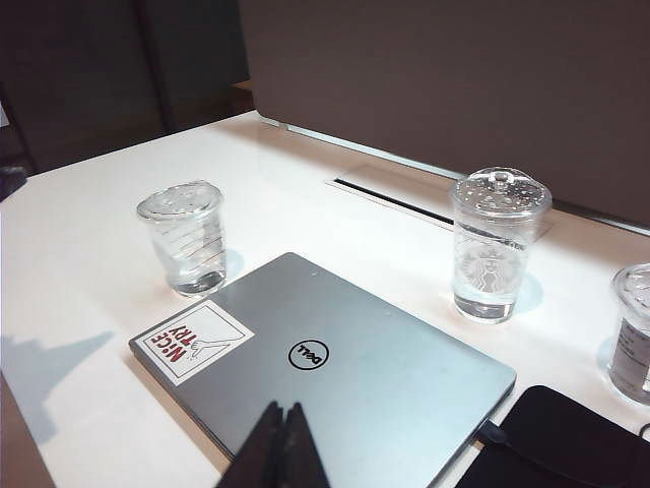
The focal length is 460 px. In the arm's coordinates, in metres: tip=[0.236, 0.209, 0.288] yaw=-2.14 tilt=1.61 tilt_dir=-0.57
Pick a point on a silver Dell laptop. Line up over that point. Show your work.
Silver Dell laptop: pixel (336, 366)
Going straight down, the gripper lands: below the image
Error right in the image ≈ 0.002 m
Error up in the image ≈ 0.262 m
Image right, in the arm's axes = (cos(yaw), sin(yaw)) = (cos(-2.14), sin(-2.14)) = (-0.539, -0.842)
Image up, in the arm's axes = (-sin(yaw), cos(yaw)) = (0.842, -0.539)
Move = error right × image right + error up × image up = 0.002 × (-0.539, -0.842) + 0.262 × (0.842, -0.539) = (0.220, -0.143) m
Goal = tip + move = (0.236, 0.209) + (0.220, -0.143) = (0.456, 0.066) m
Length of the move = √(0.220² + (-0.143)²) = 0.262 m
Lined up to begin with (within 0.02 m)? 0.262 ≥ 0.02, so no
